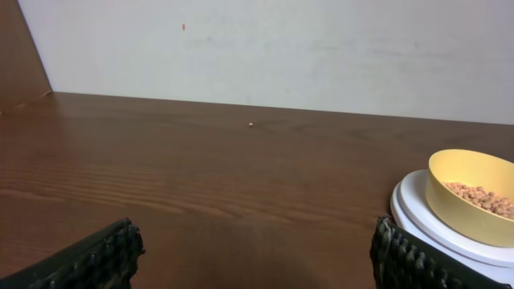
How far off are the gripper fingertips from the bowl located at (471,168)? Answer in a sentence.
Right now, the bowl is 33.8 cm from the gripper tips.
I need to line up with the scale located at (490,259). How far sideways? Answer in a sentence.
Centering the tool tip on the scale calls for a sideways translation of 21.9 cm to the right.
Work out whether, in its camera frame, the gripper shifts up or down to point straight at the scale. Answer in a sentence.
Going by the hand-eye camera, the hand must shift toward the scale down.
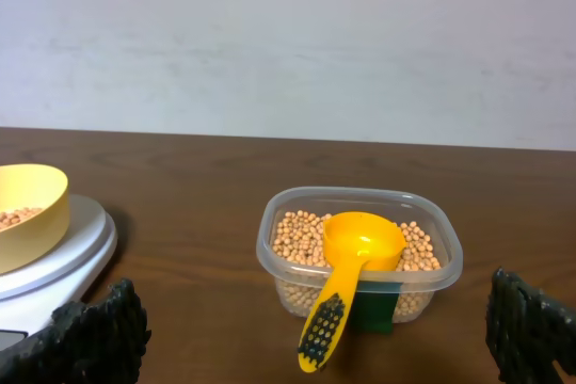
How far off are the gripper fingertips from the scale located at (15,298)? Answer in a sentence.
Right now, the scale is 29.3 cm from the gripper tips.
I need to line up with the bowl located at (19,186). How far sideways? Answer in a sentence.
Centering the tool tip on the bowl located at (19,186) calls for a sideways translation of 27.6 cm to the left.
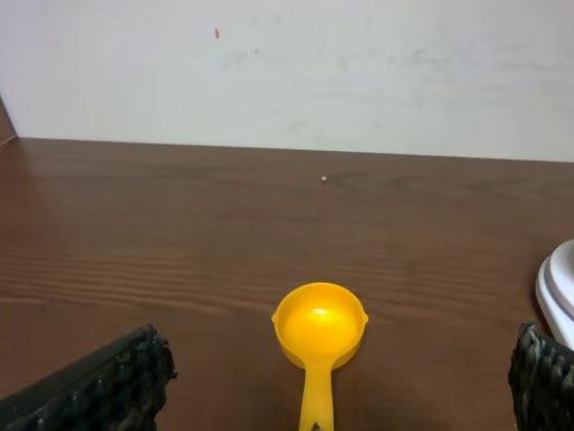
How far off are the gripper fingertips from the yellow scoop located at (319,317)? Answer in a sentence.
Right now, the yellow scoop located at (319,317) is 21.0 cm from the gripper tips.
